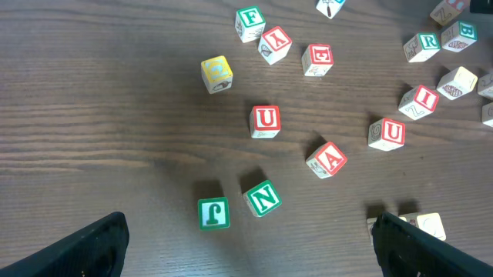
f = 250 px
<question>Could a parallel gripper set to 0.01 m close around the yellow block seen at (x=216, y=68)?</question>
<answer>no</answer>
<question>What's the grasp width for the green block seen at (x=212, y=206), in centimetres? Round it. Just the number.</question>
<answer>3</answer>
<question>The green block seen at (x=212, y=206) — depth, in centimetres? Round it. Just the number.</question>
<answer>25</answer>
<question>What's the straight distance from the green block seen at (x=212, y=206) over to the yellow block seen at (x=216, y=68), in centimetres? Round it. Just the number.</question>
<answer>16</answer>
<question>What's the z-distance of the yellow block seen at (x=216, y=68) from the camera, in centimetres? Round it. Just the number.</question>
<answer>30</answer>
